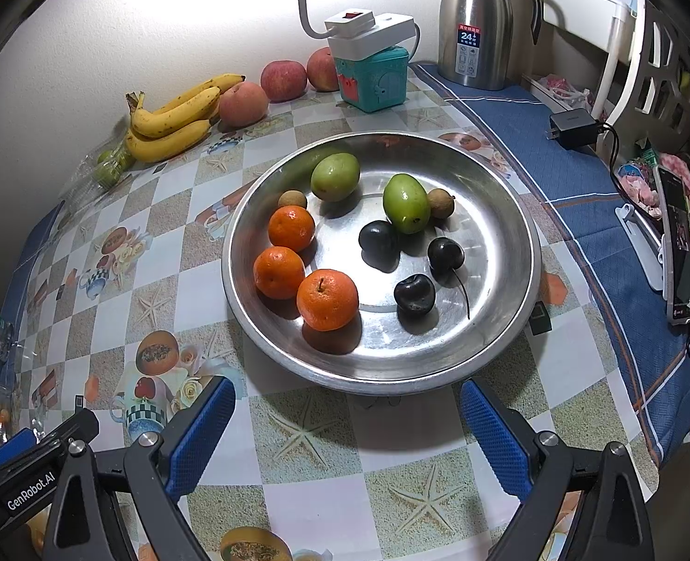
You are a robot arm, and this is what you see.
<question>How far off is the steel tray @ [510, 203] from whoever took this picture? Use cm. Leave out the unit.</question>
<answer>19.2</answer>
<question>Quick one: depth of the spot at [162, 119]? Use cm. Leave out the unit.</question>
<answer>30.7</answer>
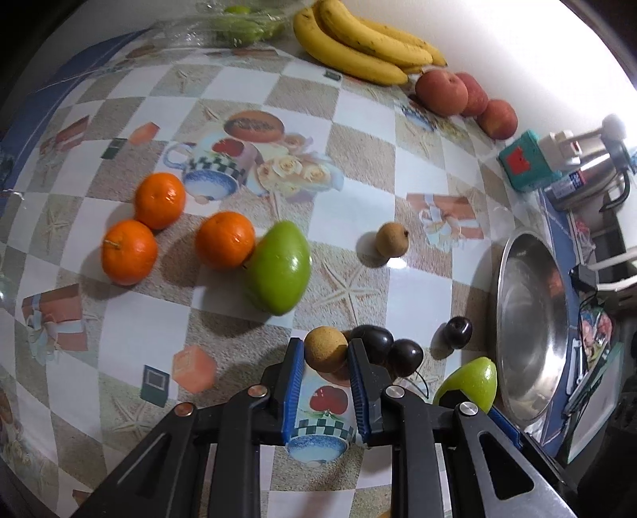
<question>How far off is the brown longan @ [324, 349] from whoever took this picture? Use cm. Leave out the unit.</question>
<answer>12.3</answer>
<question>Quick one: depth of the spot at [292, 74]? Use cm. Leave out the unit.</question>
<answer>19.3</answer>
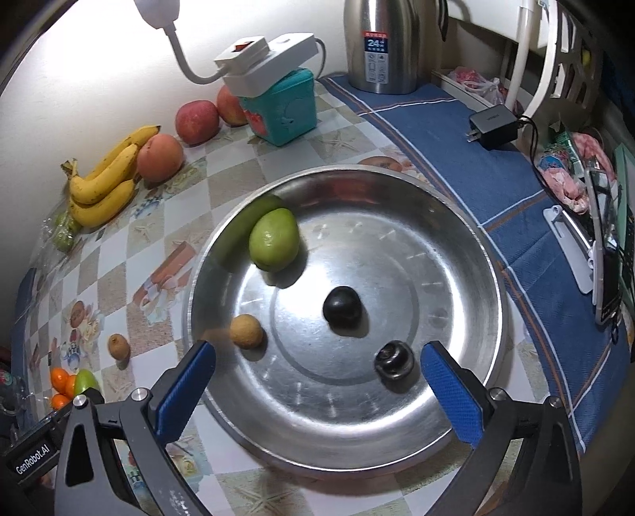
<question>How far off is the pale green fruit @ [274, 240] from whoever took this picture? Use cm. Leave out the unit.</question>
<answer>17.4</answer>
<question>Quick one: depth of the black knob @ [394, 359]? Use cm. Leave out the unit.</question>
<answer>13.8</answer>
